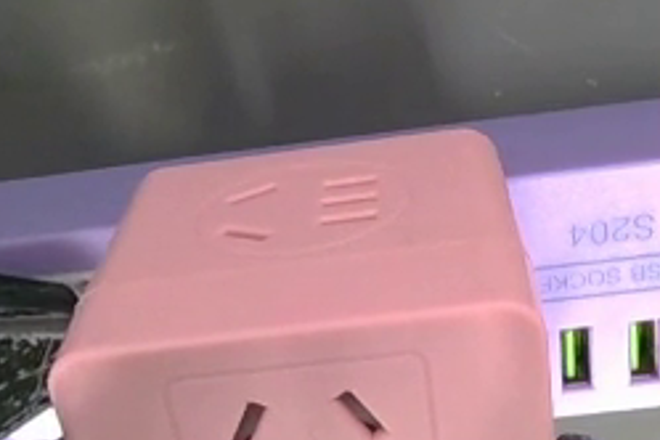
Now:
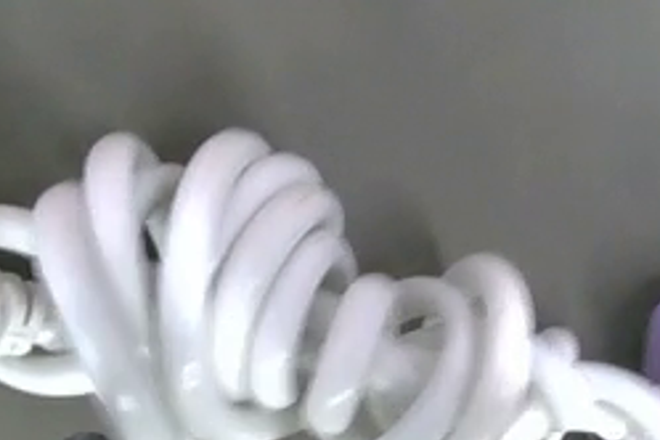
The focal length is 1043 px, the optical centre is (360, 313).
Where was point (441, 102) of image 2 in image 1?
hidden
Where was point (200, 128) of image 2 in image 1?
hidden
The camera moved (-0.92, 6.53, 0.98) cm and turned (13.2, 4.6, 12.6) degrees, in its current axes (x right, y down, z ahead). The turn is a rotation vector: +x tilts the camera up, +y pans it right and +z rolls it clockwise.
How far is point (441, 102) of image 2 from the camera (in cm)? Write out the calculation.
Match in image 1: hidden, so can't triangulate
Estimated depth ≈ 20.1 cm
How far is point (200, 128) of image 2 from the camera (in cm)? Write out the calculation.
Match in image 1: hidden, so can't triangulate
Estimated depth ≈ 19.5 cm
